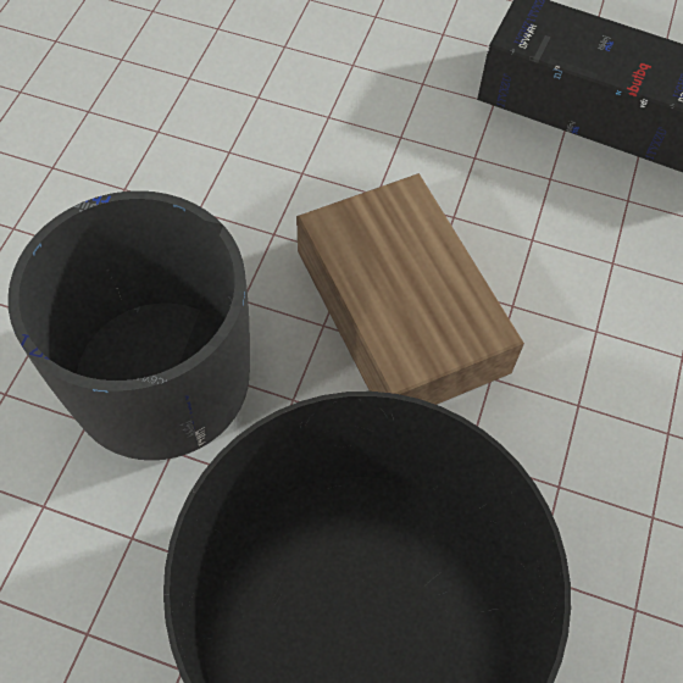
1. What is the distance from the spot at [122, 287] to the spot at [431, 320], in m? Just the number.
0.109
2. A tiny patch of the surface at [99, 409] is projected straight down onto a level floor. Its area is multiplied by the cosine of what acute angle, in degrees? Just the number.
88
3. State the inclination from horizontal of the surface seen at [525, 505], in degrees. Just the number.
90
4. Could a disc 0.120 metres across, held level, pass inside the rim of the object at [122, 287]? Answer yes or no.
no
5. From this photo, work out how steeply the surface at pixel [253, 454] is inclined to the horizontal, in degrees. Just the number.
89
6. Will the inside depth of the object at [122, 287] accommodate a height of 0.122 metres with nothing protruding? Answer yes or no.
no
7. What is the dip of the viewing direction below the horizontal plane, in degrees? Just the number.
62
